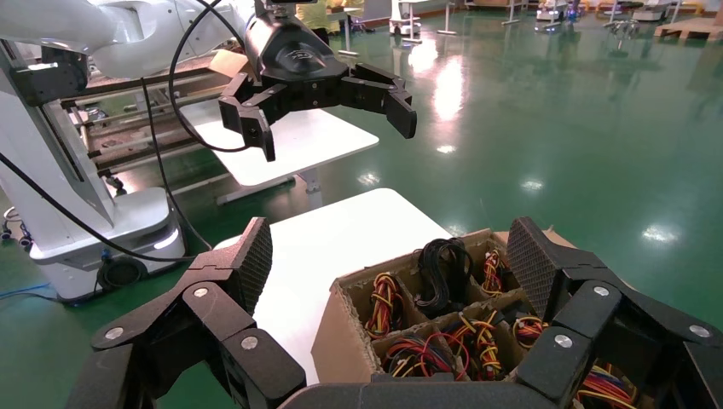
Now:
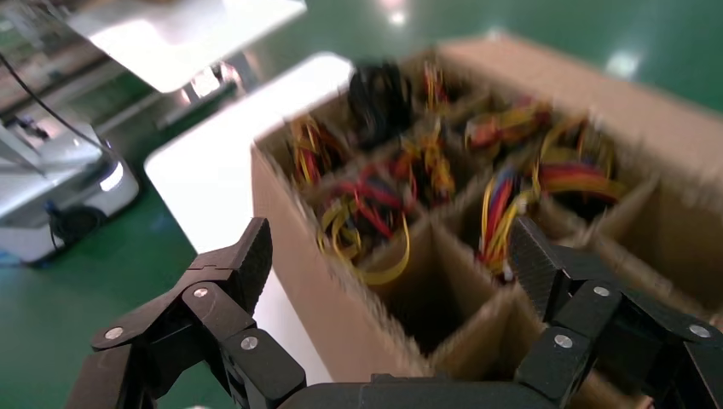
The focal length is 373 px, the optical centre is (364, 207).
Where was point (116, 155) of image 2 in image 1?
[177, 220]
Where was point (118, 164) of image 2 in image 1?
[176, 228]
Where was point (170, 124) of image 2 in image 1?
[228, 202]
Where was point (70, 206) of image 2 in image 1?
[122, 257]
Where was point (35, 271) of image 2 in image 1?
[66, 308]
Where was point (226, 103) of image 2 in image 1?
[284, 198]
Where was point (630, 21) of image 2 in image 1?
[666, 209]
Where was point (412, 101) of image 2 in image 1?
[470, 278]
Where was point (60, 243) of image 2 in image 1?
[99, 288]
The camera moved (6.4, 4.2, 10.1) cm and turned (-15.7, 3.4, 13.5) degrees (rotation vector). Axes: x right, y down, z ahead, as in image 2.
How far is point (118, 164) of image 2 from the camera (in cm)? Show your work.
Match in image 1: (176, 228)
Lens distortion: small
With the camera's turn undone = (176, 228) rotated by (15.7, -3.4, -13.5) degrees = (145, 173)
Parallax in x = 145 - 118 = 27 px
Pixels from centre = 145 - 364 = -219 px
Depth = (focal length · move right - pixels from centre · move ahead) / parallax = (373 · 6.4 - (-219) · 10.1) / 27 = (2387.2 - (-2211.9)) / 27 = 4599.1 / 27 = 170.3 cm
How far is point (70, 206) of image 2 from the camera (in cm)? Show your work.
Match in image 1: (122, 257)
Lens distortion: small
With the camera's turn undone = (122, 257) rotated by (15.7, -3.4, -13.5) degrees = (102, 214)
Parallax in x = 102 - 70 = 32 px
Pixels from centre = 102 - 364 = -262 px
Depth = (focal length · move right - pixels from centre · move ahead) / parallax = (373 · 6.4 - (-262) · 10.1) / 32 = (2387.2 - (-2646.2)) / 32 = 5033.4 / 32 = 157.3 cm
